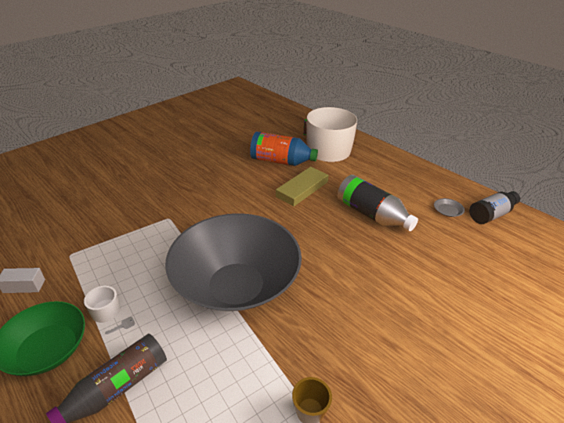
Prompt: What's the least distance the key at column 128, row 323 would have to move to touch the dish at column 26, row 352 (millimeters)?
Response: 32

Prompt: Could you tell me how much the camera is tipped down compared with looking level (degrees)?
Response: 39

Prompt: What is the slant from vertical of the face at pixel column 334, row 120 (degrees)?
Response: 2

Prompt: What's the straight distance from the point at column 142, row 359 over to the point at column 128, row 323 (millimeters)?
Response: 110

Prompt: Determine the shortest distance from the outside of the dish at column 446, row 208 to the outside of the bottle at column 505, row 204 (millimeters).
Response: 10

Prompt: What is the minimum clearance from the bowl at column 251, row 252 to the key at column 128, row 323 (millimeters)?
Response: 94

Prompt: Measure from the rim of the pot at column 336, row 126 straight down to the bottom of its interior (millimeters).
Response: 87

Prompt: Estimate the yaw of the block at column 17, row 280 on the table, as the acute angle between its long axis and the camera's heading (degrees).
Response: 86

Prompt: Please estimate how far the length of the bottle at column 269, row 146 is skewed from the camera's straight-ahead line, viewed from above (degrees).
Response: 75

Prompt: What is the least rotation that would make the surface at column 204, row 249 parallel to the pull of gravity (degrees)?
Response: 44

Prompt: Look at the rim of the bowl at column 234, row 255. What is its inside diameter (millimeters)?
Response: 215

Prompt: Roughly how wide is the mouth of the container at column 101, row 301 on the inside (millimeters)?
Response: 43

